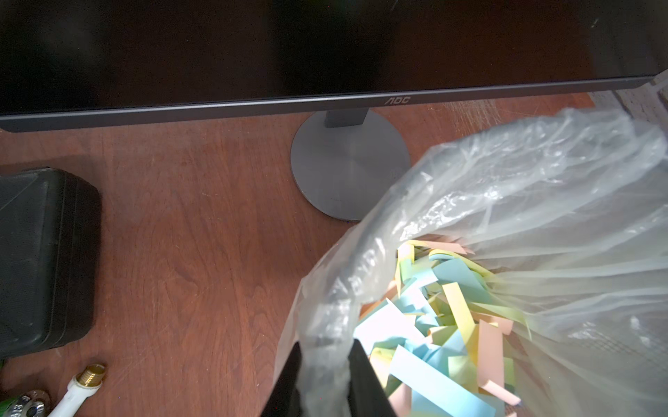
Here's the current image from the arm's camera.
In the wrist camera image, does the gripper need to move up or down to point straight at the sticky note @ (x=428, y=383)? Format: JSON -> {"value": "down"}
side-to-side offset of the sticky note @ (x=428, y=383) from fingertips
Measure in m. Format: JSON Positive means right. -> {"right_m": 0.071}
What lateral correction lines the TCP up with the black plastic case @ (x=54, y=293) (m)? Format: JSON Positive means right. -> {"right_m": -0.279}
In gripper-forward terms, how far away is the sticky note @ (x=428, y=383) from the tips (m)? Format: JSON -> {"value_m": 0.036}
